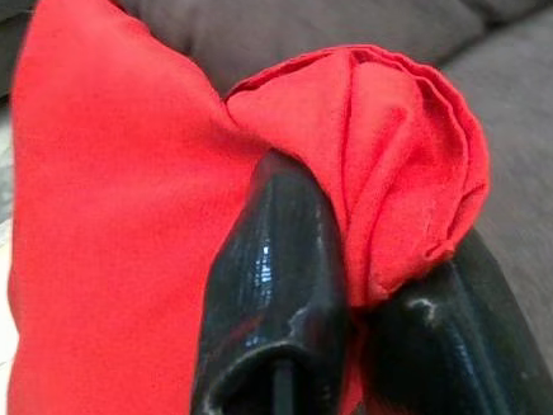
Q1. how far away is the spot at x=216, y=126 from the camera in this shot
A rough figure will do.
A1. 0.12 m

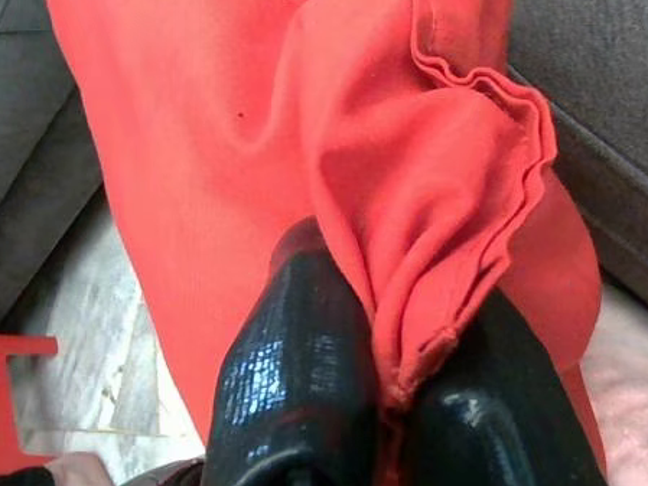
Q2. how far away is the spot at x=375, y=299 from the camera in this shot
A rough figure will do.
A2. 0.06 m

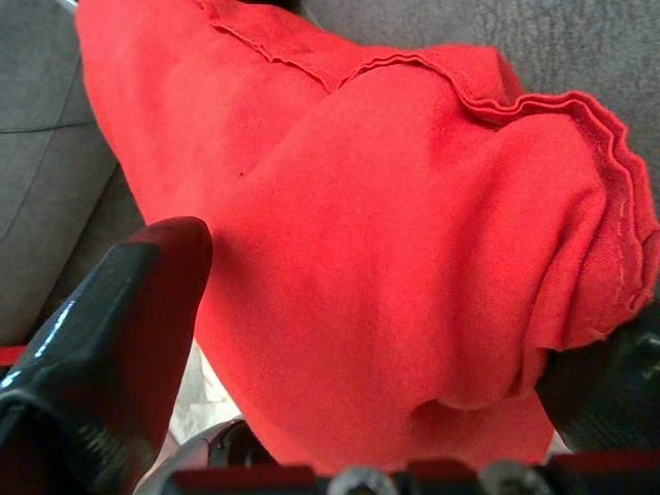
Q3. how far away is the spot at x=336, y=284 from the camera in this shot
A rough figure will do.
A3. 0.09 m

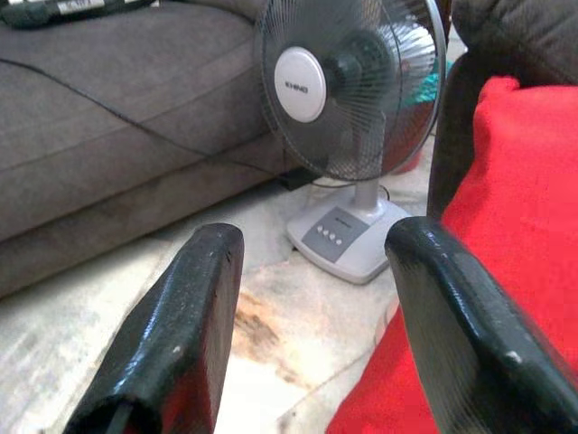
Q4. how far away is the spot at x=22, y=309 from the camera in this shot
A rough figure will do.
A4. 0.76 m

